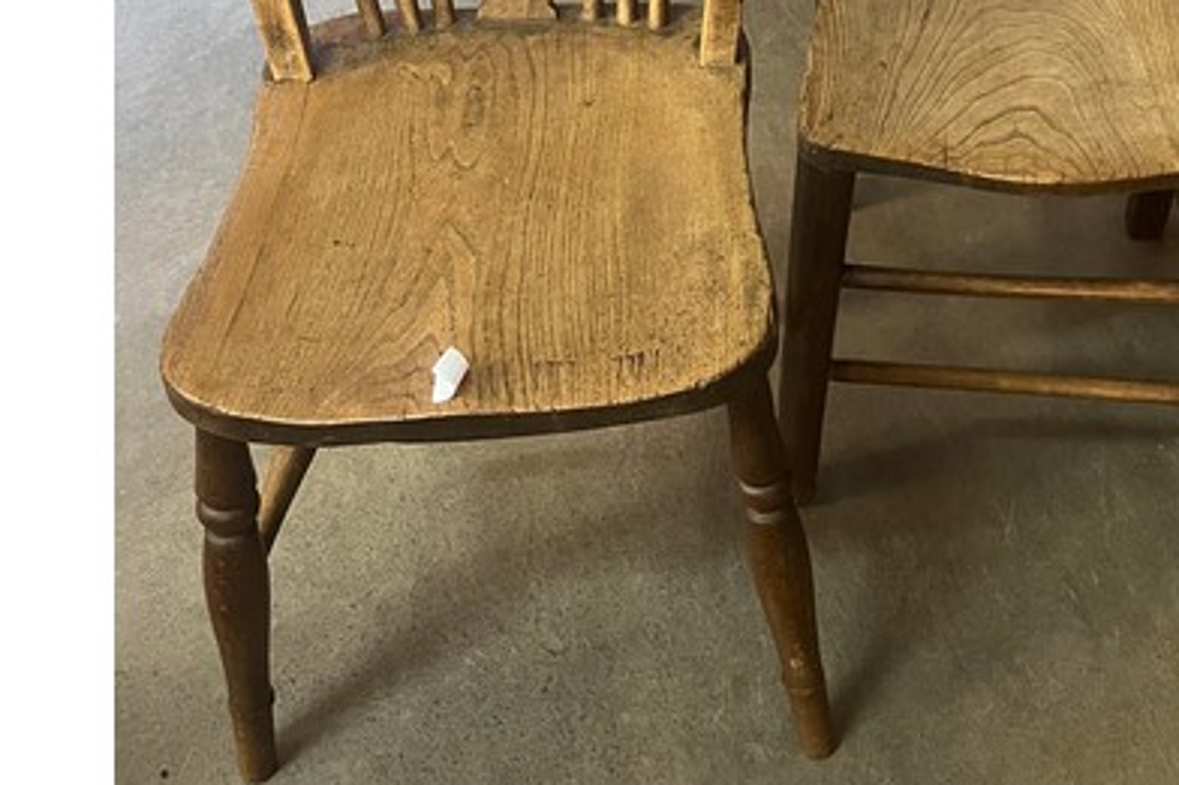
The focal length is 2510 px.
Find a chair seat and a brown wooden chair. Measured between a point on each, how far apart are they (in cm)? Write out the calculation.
Chair seat: pixel (482, 242), depth ~ 163.5 cm
Brown wooden chair: pixel (494, 91), depth ~ 175.1 cm
Difference in the image plane ~ 9.6 cm
Depth difference = 175.1 - 163.5 = 11.6 cm
Straight-line distance = sqrt(difference in the image plane**2 + depth difference**2) = sqrt(9.6**2 + 11.6**2) = 15.1 cm
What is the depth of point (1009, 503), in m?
1.99
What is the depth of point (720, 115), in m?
1.73
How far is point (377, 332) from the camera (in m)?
1.57
